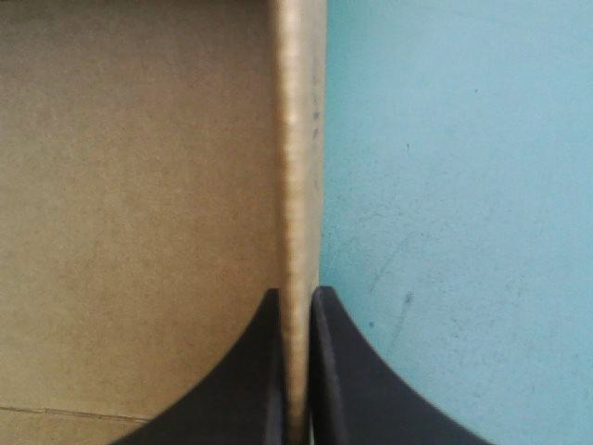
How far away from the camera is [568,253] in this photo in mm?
389

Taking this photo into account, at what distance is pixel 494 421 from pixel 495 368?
0.04 meters

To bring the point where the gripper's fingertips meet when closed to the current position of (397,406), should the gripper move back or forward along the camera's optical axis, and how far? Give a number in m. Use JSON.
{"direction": "back", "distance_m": 0.053}

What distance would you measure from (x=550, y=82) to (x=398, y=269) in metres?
0.23

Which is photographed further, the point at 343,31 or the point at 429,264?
the point at 343,31

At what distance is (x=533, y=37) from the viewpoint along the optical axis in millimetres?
456

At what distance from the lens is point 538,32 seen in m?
0.46

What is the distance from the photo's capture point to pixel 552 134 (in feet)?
1.39

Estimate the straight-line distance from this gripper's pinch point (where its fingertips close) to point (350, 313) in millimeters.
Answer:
282

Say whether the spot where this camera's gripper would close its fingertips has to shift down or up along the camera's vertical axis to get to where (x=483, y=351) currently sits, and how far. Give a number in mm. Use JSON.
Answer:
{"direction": "down", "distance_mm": 89}

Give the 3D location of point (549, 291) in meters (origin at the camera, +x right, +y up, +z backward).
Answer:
(0.210, -0.074, -0.381)

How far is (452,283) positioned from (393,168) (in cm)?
11.6

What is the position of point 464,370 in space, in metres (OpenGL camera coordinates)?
(0.135, -0.135, -0.369)

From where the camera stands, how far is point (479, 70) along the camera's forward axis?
452mm

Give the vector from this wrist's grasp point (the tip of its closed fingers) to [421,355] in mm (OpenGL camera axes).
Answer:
(101, -94, -253)

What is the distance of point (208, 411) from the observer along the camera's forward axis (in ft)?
0.22

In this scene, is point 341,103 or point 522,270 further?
point 341,103

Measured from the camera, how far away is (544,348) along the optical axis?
0.37 m

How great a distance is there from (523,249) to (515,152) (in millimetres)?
91

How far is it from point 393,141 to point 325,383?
0.38 meters

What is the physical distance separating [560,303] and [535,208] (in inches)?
3.24

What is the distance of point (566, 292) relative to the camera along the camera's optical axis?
37.9cm

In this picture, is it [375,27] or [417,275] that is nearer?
[417,275]

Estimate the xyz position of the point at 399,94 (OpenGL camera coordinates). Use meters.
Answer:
(0.103, 0.106, -0.454)

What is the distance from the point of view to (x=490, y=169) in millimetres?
420
